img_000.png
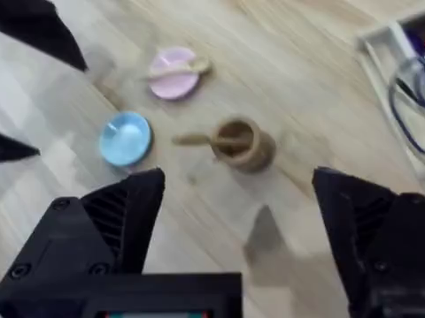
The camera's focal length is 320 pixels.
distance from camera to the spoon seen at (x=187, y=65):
0.45 m.
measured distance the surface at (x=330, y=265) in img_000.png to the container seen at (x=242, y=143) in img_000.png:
0.17 m.
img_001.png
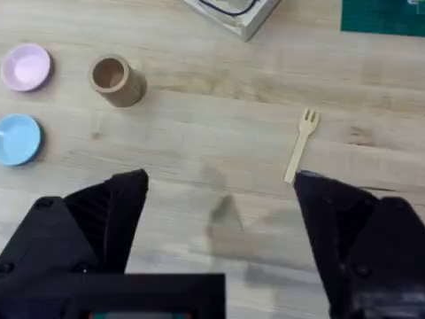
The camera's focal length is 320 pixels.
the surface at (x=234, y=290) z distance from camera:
0.43 m.
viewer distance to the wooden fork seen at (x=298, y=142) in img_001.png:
0.45 m.
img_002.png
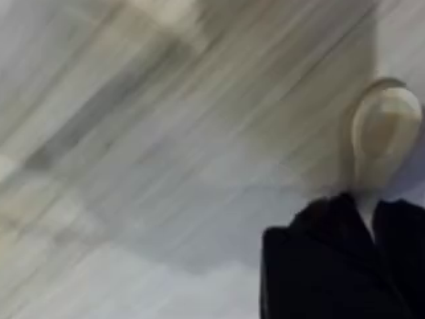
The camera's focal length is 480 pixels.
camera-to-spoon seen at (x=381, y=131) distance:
0.20 m.
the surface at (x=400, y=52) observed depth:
0.17 m.
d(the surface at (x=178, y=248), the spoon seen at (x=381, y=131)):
0.10 m.
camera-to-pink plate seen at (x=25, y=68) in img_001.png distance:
0.52 m.
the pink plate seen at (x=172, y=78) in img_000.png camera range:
0.47 m.
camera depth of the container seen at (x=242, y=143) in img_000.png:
0.39 m.
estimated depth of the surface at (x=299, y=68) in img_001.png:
0.48 m.
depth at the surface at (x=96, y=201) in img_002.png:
0.20 m.
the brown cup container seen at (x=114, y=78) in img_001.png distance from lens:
0.48 m.
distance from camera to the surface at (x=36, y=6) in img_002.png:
0.16 m.
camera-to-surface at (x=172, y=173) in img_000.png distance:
0.44 m.
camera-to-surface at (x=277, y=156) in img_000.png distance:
0.40 m.
